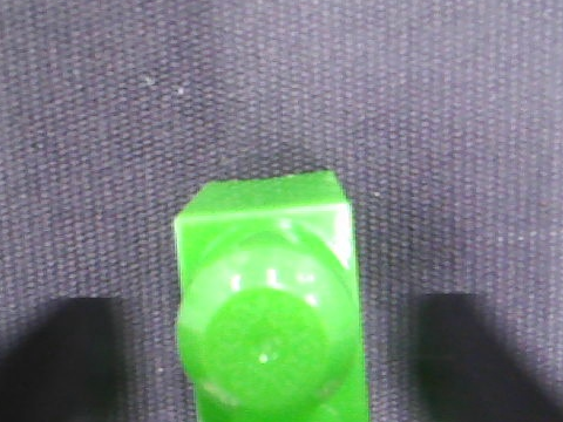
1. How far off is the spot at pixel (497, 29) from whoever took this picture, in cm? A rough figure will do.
12 centimeters
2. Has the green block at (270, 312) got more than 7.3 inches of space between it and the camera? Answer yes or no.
No
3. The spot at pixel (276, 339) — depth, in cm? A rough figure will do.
8 centimeters
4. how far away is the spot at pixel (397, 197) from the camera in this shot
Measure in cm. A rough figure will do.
12 centimeters
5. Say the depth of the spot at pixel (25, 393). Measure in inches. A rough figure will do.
3 inches
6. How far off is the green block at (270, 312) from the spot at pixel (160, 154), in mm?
54 millimeters
